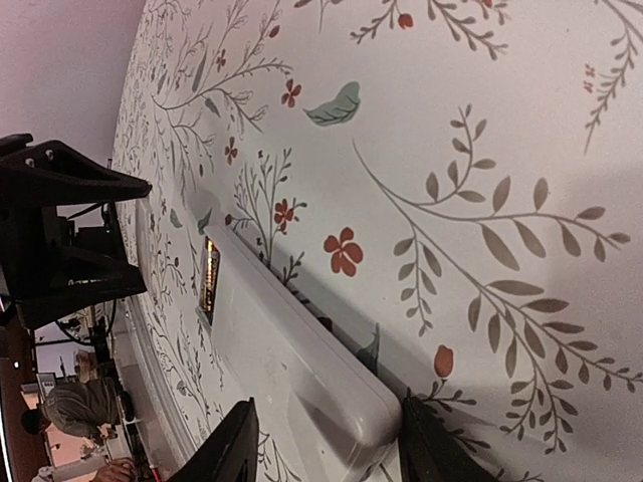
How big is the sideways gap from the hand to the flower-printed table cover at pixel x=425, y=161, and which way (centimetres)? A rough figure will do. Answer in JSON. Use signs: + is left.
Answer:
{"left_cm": -3}
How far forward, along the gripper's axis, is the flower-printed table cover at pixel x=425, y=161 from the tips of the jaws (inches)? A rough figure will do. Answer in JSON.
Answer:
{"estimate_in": 1}
